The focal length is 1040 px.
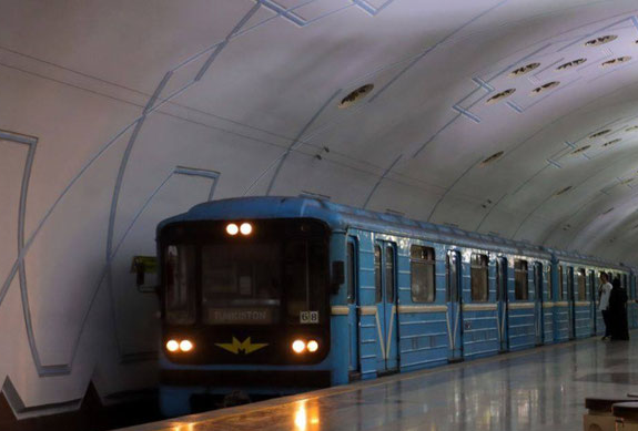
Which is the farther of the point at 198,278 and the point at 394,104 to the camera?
the point at 394,104

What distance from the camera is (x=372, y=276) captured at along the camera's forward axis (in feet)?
47.4

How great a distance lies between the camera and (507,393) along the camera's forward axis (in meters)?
12.7

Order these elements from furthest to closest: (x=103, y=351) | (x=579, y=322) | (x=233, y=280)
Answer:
1. (x=579, y=322)
2. (x=103, y=351)
3. (x=233, y=280)

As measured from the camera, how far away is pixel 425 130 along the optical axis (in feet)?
83.3

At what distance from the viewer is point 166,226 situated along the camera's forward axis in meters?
13.4

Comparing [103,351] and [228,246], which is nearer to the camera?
[228,246]

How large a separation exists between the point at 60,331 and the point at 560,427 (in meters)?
8.47

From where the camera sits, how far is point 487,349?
2069cm

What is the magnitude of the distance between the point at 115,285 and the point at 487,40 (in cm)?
910

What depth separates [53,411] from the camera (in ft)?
49.8

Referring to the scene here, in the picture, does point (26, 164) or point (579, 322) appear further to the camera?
point (579, 322)

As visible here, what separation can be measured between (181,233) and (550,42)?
12.2 m

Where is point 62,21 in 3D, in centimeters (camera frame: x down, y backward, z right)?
(-243, -1294, -321)

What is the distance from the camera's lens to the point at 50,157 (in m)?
14.5

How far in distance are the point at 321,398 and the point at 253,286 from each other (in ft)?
6.01

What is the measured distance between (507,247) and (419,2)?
6.62 metres

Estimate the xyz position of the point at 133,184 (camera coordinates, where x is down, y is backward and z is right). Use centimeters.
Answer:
(-51, -1686, -301)

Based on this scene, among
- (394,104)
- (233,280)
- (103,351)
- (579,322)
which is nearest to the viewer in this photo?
(233,280)

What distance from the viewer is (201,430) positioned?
9277 mm

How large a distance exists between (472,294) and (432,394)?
23.9 feet

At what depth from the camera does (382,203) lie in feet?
91.4

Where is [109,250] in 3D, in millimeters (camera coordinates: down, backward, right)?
(574, -16763, -3393)
